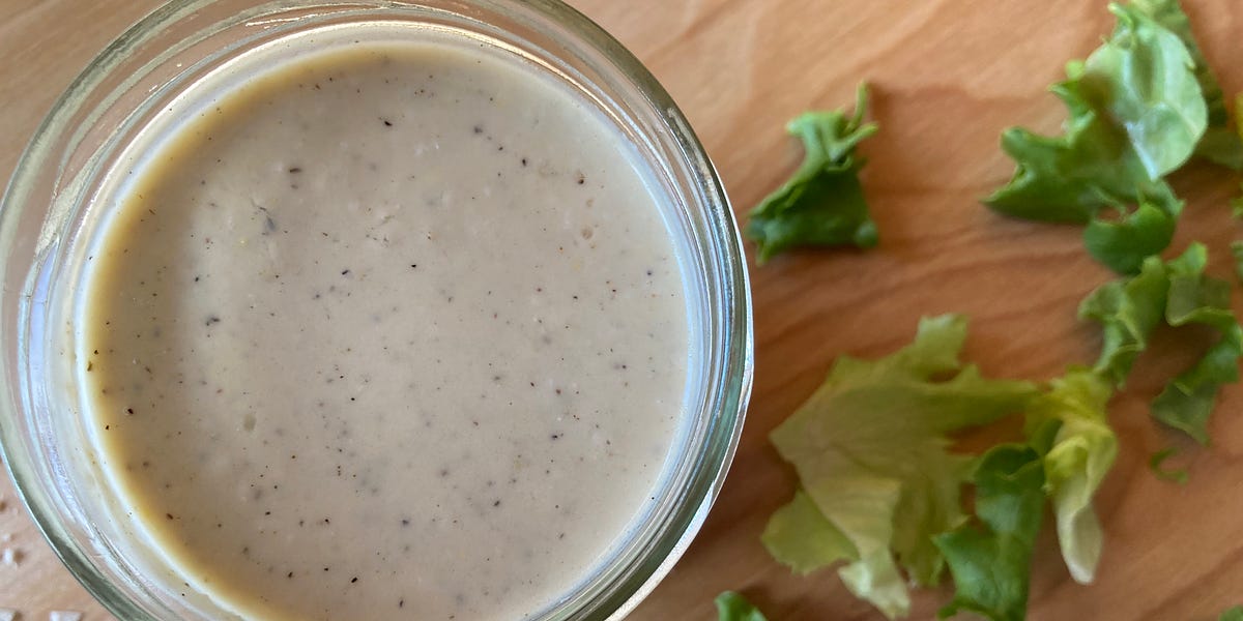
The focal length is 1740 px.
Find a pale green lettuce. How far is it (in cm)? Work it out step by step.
Pixel: (1074, 462)
Edges: (1071, 367), (1079, 582)
Span in pixels = sqrt((1079 - 1071)**2 + (582 - 367)**2) = 215 px
Real span ~ 3.2 cm
Distance = focal length * real span / span in pixels = 1740 * 3.2 / 215 = 25.9 cm
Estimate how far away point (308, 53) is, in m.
0.25
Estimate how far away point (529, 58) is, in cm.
25.7
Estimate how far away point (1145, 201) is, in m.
0.27
